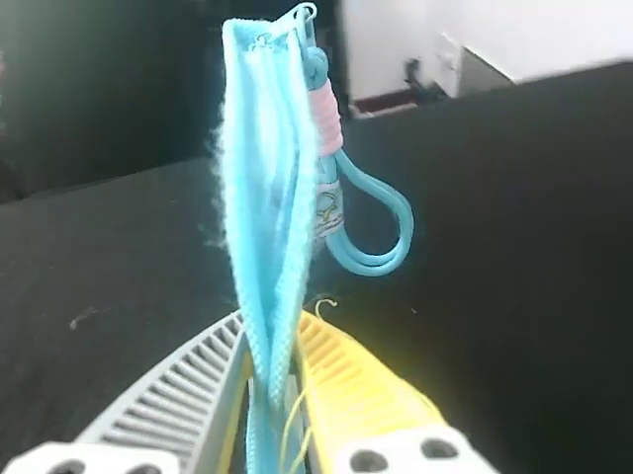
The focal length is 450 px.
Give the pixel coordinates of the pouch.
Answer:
(267, 198)

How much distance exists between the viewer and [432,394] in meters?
0.312

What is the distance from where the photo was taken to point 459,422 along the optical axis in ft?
0.968

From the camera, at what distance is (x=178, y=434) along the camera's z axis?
0.267 feet
